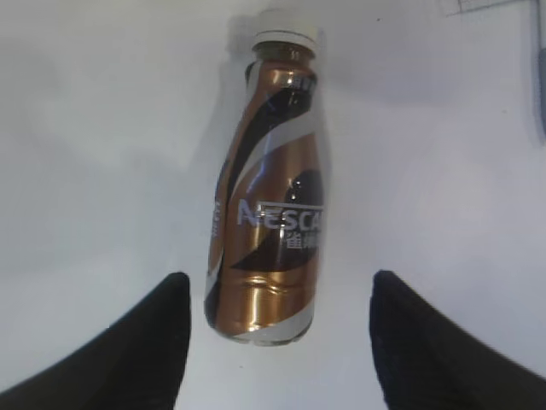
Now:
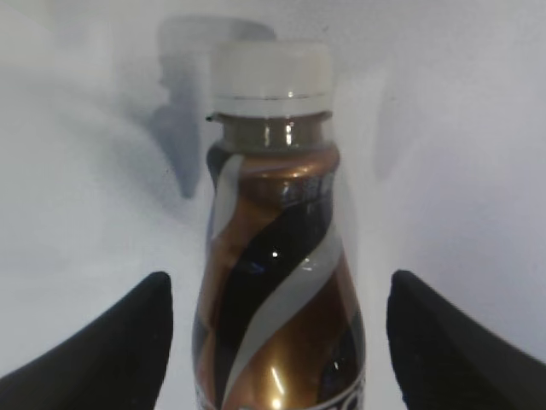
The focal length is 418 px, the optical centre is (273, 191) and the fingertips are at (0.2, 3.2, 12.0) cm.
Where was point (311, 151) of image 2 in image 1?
[300, 64]
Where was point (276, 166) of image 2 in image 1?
[281, 66]
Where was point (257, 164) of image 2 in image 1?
[270, 64]
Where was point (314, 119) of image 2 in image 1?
[305, 53]
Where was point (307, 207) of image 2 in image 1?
[292, 93]
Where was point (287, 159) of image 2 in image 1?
[287, 64]
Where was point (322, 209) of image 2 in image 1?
[302, 99]
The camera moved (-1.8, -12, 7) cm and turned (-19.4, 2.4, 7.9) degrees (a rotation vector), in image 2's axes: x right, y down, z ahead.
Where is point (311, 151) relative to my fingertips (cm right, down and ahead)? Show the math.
In image 1: (300, 64)
Lens distortion: small
Without the rotation = (300, 64) rotated by (19.4, -2.4, -7.9) degrees = (254, -117)
Disparity in y = -117 − 151 = -268 px
Pixels from centre = -117 − 191 = -308 px
Depth = (focal length × move down − pixels from centre × move ahead) ÷ disparity = (418 × (-12) − (-308) × 7) ÷ (-268) = (-5016 − (-2156)) ÷ (-268) = -2860 ÷ (-268) = 10.7 cm
Right of the camera = (x − centre x) × depth ÷ focal length = (311 − 273) × 10.7 ÷ 418 = 1.0 cm
Down from the camera = (y − centre y) × depth ÷ focal length = (151 − 191) × 10.7 ÷ 418 = -1.0 cm
From the fingertips = (right, down, depth) − fingertips = (1.0, -1.0, 10.7) − (0.2, 3.2, 12.0) = (0.8, -4.2, -1.3) cm
Would the fingertips close on that exact spot? no
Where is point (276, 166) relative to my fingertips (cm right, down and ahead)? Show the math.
In image 1: (281, 66)
Lens distortion: small
Without the rotation = (281, 66) rotated by (19.4, -2.4, -7.9) degrees = (232, -112)
Disparity in y = -112 − 166 = -278 px
Pixels from centre = -112 − 191 = -303 px
Depth = (focal length × move down − pixels from centre × move ahead) ÷ disparity = (418 × (-12) − (-303) × 7) ÷ (-278) = (-5016 − (-2121)) ÷ (-278) = -2895 ÷ (-278) = 10.4 cm
Right of the camera = (x − centre x) × depth ÷ focal length = (276 − 273) × 10.4 ÷ 418 = 0.1 cm
Down from the camera = (y − centre y) × depth ÷ focal length = (166 − 191) × 10.4 ÷ 418 = -0.6 cm
From the fingertips = (right, down, depth) − fingertips = (0.1, -0.6, 10.4) − (0.2, 3.2, 12.0) = (-0.1, -3.8, -1.6) cm
Would the fingertips close on that exact spot? no
